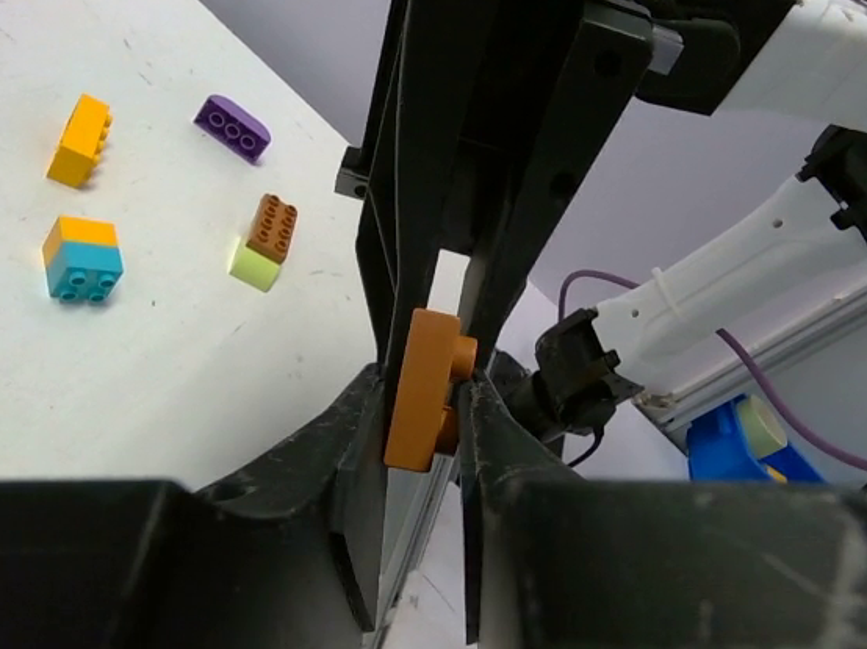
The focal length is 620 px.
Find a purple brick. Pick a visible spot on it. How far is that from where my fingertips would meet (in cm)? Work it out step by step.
Where the fingertips would meet: pixel (426, 380), depth ≈ 14.9 cm
Purple brick: pixel (221, 118), depth ≈ 55.3 cm
Ahead = object depth - fingertip depth = 55.3 - 14.9 = 40.4 cm
Right of the fingertips ≈ -20.0 cm
Down from the fingertips ≈ -19.1 cm
Straight-line distance = √(ahead² + right² + down²) = √(40.4² + (-20.0)² + (-19.1)²) = 49.0 cm
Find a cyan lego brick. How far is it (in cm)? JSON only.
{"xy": [82, 272], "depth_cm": 35.9}
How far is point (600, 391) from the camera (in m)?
0.51
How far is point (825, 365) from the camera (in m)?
0.78
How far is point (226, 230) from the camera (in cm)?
50.2
